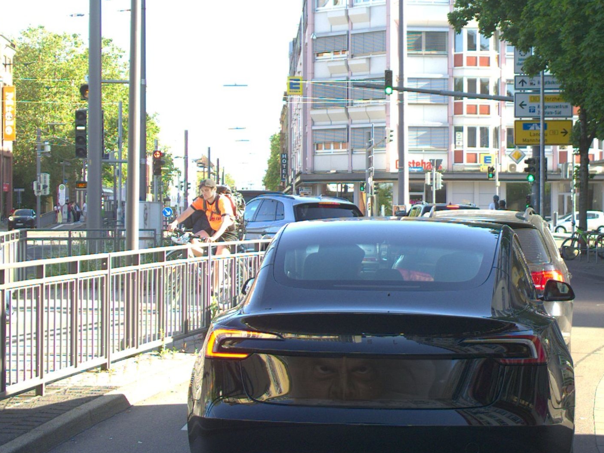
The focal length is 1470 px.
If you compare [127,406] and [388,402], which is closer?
[388,402]

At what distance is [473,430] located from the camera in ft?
20.5

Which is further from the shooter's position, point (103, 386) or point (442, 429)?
point (103, 386)

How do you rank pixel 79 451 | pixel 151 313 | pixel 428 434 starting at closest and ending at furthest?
pixel 428 434
pixel 79 451
pixel 151 313

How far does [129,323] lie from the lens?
1206cm

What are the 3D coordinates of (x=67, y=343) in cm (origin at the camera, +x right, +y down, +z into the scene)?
(-170, 84, 1071)

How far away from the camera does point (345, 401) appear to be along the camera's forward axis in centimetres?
637

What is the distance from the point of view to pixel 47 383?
408 inches

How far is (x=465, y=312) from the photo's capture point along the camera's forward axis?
6.41 metres

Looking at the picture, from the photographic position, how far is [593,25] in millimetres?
28570

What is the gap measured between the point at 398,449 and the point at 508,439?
18.7 inches

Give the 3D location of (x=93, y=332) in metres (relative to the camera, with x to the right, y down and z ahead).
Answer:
(-1.60, 0.81, 11.32)

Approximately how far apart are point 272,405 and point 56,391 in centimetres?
447

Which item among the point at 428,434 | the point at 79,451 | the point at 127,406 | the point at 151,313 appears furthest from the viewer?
the point at 151,313

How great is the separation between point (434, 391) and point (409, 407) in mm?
130

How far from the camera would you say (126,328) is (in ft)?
39.5

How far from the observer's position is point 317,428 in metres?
6.40

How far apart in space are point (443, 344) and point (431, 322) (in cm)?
11

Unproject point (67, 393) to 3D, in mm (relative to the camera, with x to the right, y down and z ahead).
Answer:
(-1711, 1211, 10784)

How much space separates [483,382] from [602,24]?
925 inches

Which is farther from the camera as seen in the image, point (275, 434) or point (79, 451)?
point (79, 451)

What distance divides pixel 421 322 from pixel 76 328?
195 inches

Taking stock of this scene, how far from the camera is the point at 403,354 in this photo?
20.8ft
